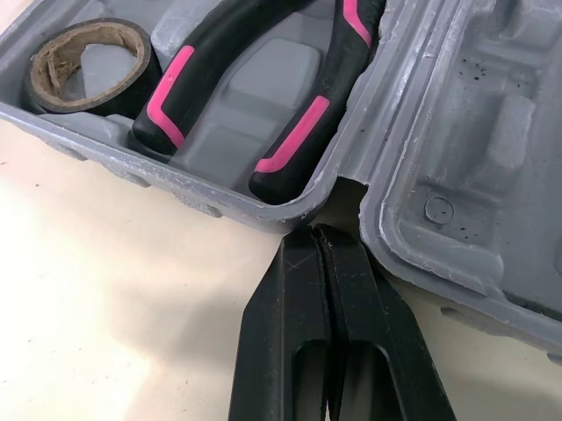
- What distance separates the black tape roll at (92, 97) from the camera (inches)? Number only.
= 4.2
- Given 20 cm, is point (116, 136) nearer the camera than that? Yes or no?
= yes
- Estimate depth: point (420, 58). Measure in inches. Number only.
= 3.7
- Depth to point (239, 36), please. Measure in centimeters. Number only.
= 11.0
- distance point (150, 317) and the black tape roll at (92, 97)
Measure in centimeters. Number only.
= 7.0
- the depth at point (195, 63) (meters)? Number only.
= 0.102
